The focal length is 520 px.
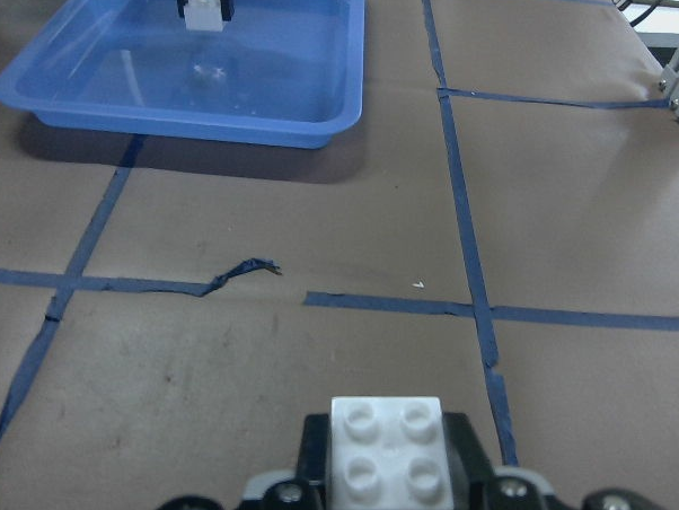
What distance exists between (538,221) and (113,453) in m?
0.298

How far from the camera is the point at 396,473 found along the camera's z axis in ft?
0.444

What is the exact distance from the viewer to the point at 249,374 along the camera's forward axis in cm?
27.4

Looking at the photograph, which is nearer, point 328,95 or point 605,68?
point 328,95

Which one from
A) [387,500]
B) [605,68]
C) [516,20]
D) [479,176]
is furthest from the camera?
[516,20]

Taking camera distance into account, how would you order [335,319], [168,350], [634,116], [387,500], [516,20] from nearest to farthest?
[387,500] < [168,350] < [335,319] < [634,116] < [516,20]

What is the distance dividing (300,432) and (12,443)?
0.433ft

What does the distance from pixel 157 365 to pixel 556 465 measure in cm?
20.6

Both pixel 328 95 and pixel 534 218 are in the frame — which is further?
pixel 328 95

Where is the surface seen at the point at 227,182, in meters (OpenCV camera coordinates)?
(-0.079, -0.051, 0.371)

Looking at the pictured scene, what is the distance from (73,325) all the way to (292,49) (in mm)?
336

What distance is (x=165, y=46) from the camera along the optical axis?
48.9 cm

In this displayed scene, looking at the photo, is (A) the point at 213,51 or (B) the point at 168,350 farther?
(A) the point at 213,51

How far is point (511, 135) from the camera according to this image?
0.437m

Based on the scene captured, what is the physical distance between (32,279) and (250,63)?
27.6cm

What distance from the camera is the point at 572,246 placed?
354mm

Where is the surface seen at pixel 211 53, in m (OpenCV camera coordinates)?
(-0.118, -0.186, 0.488)

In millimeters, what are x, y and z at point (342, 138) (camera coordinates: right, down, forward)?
(2, -92, 416)

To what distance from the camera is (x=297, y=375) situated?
0.275 m

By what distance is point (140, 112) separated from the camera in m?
0.364

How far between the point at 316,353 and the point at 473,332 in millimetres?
92

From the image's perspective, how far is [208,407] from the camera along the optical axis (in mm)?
260

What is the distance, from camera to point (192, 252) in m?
0.326
